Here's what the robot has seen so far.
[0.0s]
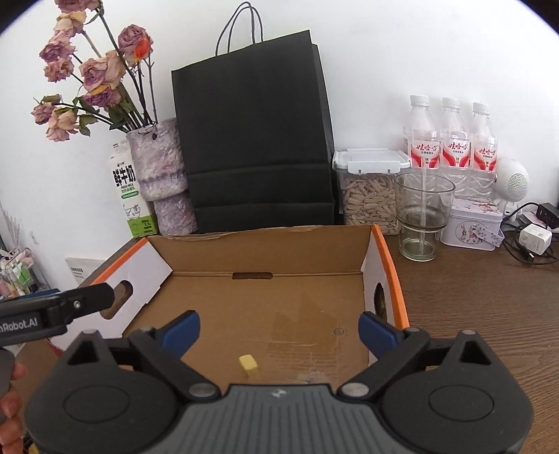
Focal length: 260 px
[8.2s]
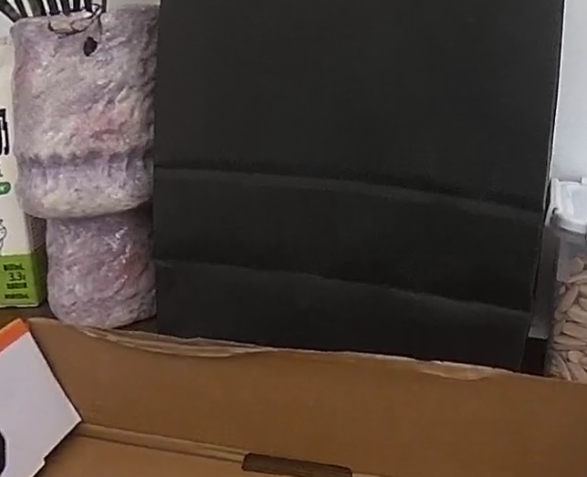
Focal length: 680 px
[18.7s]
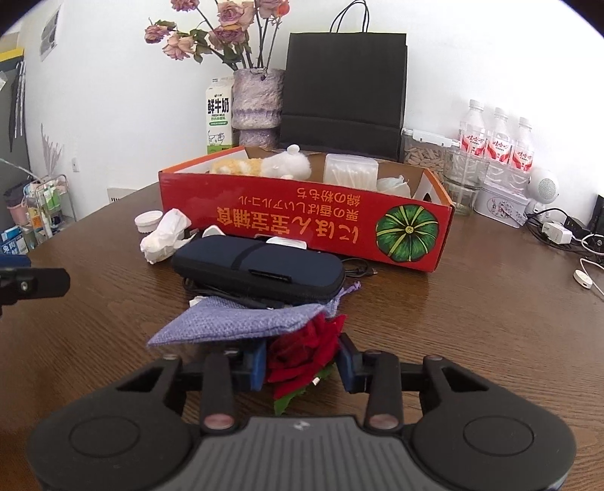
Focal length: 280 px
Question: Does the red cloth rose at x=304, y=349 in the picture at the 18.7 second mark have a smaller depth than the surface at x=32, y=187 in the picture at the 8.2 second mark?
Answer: Yes

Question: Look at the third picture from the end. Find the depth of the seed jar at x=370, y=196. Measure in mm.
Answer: 369 mm

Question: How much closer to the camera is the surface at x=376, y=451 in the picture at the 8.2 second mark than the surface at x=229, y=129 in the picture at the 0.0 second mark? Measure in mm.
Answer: 49 mm

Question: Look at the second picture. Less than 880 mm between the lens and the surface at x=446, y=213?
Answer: Yes

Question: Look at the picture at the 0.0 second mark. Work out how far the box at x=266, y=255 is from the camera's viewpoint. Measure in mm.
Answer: 339 mm

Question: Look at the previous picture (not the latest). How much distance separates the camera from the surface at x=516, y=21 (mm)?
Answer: 337 mm

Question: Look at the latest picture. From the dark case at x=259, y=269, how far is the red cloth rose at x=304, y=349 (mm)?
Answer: 85 mm

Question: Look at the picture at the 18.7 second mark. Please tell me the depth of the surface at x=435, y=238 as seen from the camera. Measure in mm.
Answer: 238 mm

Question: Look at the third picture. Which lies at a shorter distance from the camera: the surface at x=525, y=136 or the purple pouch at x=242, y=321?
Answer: The purple pouch at x=242, y=321

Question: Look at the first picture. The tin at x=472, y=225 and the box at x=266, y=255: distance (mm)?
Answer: 314 mm

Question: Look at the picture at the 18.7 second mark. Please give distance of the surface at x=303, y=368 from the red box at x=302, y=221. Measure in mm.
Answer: 177 mm

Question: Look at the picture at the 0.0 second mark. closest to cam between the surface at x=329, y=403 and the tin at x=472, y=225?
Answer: The surface at x=329, y=403

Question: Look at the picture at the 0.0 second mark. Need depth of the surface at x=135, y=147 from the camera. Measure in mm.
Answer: 409 mm

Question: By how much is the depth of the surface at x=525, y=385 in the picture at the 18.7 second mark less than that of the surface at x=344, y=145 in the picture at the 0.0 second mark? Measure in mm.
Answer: 289 mm

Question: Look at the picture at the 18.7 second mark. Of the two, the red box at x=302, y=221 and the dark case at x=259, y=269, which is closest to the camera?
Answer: The dark case

